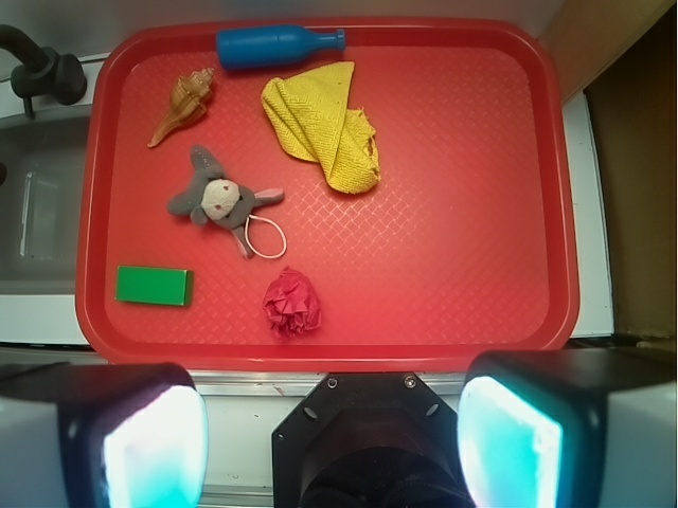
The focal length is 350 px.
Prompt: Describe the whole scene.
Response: A red tray with rounded corners sits next to a grey sink, seen from above, with the gripper's two brightly lit fingers at the bottom of the view. On the tray are a blue bottle, a seashell, a yellow cloth, a grey plush animal, a green block and a crumpled ball of pinkish-red material. The items are mostly on the left side, and the right side of the tray is empty.

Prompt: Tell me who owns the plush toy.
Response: Can't tell from the photo.

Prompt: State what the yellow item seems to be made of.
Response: It seems to be made of woven fabric.

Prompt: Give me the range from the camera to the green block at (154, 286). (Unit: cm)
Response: 30.0

